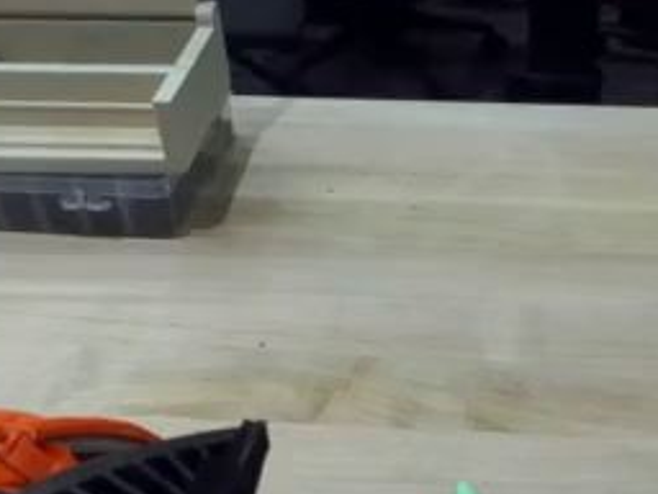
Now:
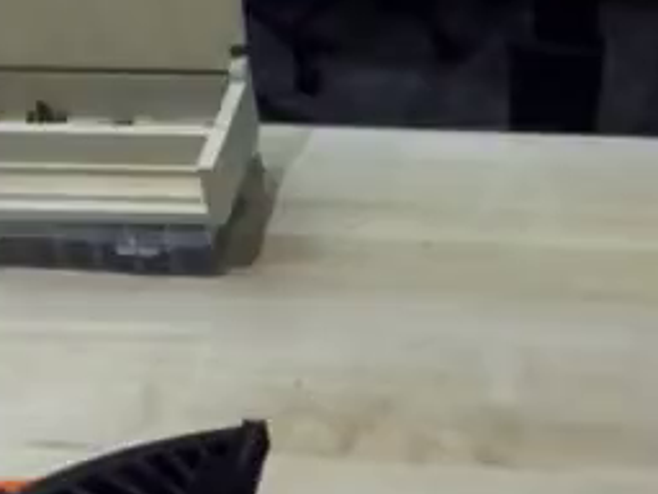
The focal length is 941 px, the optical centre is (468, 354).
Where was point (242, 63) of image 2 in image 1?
[211, 7]
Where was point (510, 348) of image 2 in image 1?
[509, 308]
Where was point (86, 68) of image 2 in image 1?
[37, 14]
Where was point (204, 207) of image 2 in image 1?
[161, 153]
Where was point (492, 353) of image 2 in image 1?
[488, 314]
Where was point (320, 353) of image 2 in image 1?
[289, 314]
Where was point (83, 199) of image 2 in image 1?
[24, 146]
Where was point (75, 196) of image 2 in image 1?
[15, 143]
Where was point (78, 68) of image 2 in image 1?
[28, 14]
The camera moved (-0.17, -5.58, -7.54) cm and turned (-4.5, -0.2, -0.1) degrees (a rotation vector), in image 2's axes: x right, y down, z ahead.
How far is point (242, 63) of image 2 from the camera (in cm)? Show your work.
Same point in image 1: (211, 7)
Lens distortion: small
With the camera's turn undone = (211, 7) rotated by (4.5, 0.2, 0.1) degrees = (207, -80)
Parallax in y = -80 - 63 = -143 px
Pixels from centre = -80 - 354 = -434 px
Depth = (focal length × move down - pixels from centre × move ahead) / parallax = (941 × (-5.58) - (-434) × (-7.54)) / (-143) = (-5250.78 - 3272.36) / (-143) = -8523.14 / (-143) = 59.6 cm
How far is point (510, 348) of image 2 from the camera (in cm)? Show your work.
Same point in image 1: (509, 308)
Lens distortion: small
With the camera's turn undone = (509, 308) rotated by (4.5, 0.2, 0.1) degrees = (513, 234)
Parallax in y = 234 - 348 = -114 px
Pixels from centre = 234 - 354 = -120 px
Depth = (focal length × move down - pixels from centre × move ahead) / parallax = (941 × (-5.58) - (-120) × (-7.54)) / (-114) = (-5250.78 - 904.8) / (-114) = -6155.58 / (-114) = 54.0 cm
